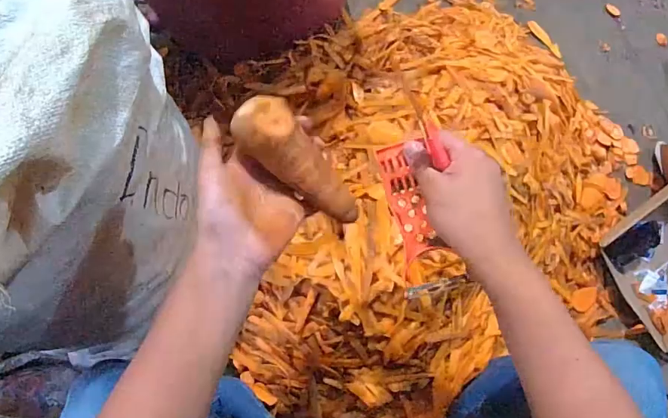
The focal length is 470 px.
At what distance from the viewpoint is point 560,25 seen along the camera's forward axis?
939 millimetres

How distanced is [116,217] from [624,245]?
0.83 meters

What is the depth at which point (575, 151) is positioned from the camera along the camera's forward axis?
773mm

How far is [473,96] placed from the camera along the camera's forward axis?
66.7cm

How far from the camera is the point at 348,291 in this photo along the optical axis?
571 millimetres

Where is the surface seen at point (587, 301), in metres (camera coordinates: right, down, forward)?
(0.476, 0.168, 0.770)

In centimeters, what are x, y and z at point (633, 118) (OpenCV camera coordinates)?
(66.5, -22.4, 87.9)

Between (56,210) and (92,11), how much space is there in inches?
6.24

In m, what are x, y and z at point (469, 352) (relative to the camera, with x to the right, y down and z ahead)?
(0.197, 0.209, 0.639)

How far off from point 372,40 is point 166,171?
0.48 meters

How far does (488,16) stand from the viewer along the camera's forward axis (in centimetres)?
86.3

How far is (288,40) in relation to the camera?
80.5 centimetres

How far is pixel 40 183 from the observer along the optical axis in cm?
30.6

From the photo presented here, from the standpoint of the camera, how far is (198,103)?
86.9 centimetres

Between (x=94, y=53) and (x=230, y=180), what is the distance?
156 mm

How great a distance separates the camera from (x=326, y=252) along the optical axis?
1.975 feet
